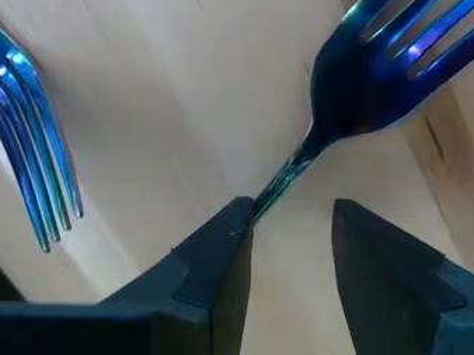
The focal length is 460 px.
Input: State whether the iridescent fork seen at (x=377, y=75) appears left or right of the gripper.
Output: right
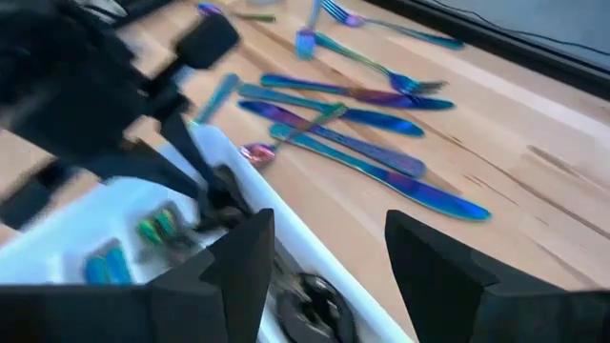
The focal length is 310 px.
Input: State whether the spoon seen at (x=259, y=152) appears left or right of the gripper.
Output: left
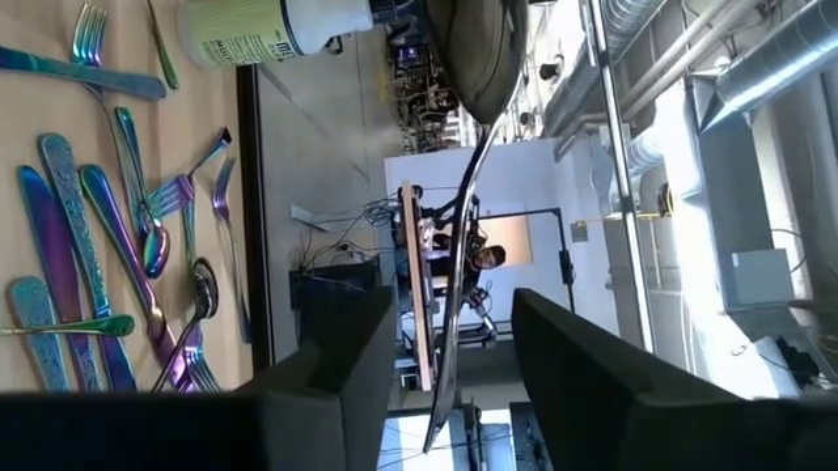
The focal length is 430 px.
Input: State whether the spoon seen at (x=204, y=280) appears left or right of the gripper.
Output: left
